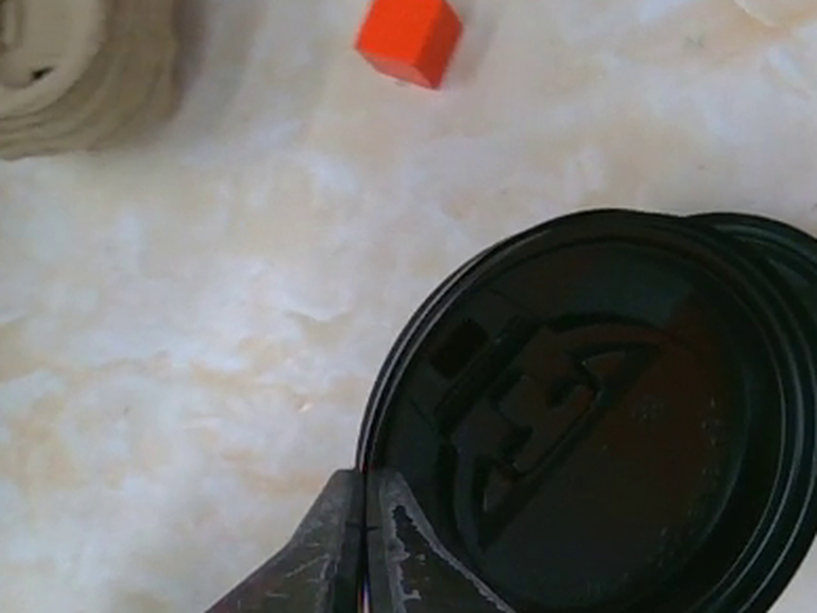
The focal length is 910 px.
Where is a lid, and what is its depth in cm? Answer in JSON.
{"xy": [599, 424], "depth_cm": 17.2}
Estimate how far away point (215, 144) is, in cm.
35.6
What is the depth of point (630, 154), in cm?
30.2
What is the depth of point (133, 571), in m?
0.36
